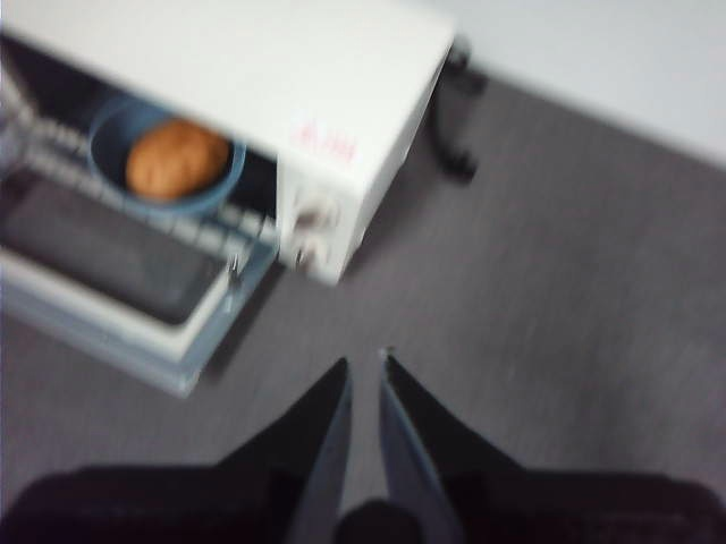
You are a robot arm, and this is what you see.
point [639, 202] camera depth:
667 millimetres
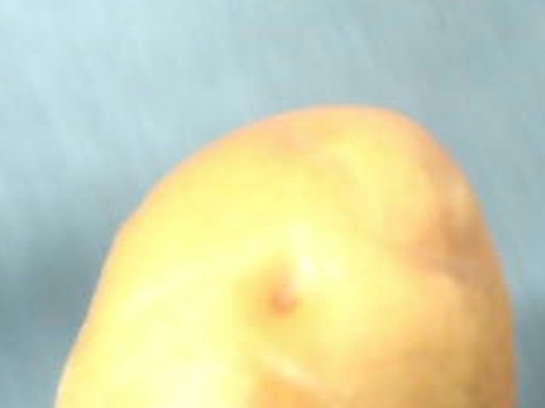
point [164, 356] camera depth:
85 millimetres
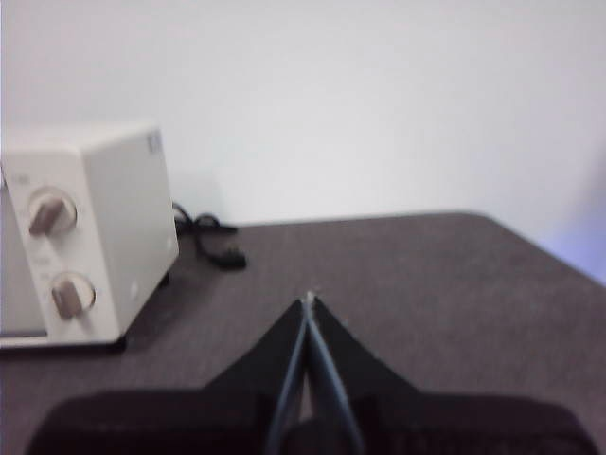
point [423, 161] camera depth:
781 millimetres
